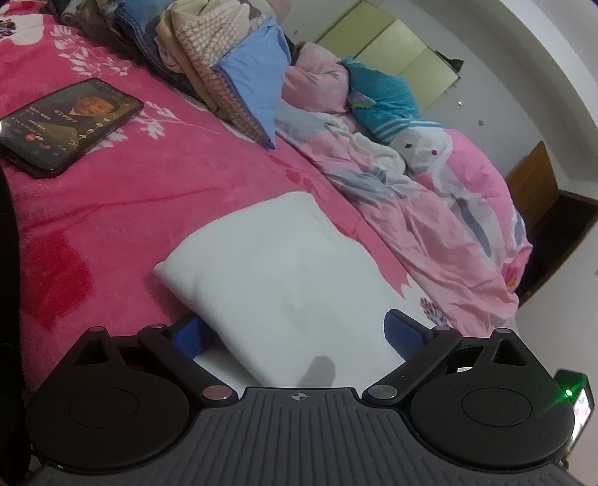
additional distance the point at x=511, y=162 beyond the bed at x=112, y=209 (meters):
1.905
the point at x=330, y=27 camera depth (meters):
1.776
the point at x=256, y=114 distance to camera (meters):
0.439
nearer item, the point at x=397, y=55 vs the point at x=149, y=334:
point at x=149, y=334
the point at x=421, y=134 distance from viewpoint (meters):
0.822
lens-to-point at x=178, y=206 distance (meters):
0.180
